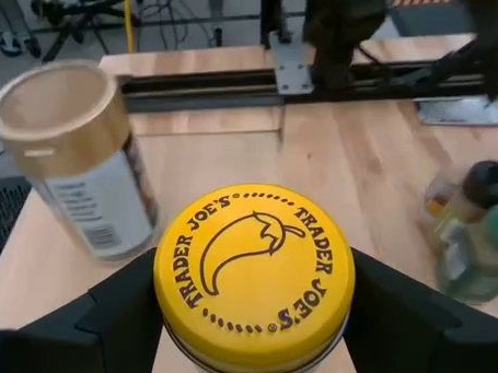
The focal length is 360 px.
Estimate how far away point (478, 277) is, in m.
0.301
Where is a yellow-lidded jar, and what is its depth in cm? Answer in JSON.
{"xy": [252, 274], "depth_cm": 8.0}
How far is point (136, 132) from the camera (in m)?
0.540
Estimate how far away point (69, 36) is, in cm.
241.3
